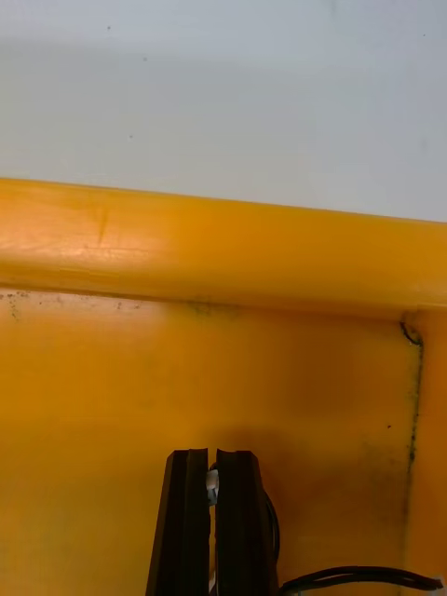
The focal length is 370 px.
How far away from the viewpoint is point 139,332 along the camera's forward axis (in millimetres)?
126

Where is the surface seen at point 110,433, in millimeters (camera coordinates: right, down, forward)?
(-36, 49, 125)

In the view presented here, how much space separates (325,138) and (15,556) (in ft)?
0.597

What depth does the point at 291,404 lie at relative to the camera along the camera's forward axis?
128 mm

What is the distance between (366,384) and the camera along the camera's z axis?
0.129m

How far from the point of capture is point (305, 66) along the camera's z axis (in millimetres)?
136

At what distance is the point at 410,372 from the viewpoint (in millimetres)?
130

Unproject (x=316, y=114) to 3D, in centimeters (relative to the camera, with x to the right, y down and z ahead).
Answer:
(3.8, -6.5, 13.5)

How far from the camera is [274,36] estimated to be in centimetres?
13.6

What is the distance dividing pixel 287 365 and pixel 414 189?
8.1 centimetres

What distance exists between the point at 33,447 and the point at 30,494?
1.6cm

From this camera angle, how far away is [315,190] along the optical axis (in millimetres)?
133

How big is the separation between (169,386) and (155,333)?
0.019 meters

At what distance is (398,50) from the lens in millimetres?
137

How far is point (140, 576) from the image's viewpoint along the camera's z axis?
0.124 m

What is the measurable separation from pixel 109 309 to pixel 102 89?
0.262 ft

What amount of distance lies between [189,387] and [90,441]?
3.8cm

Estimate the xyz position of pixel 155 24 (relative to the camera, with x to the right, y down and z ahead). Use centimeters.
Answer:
(-2.2, -9.8, 13.4)
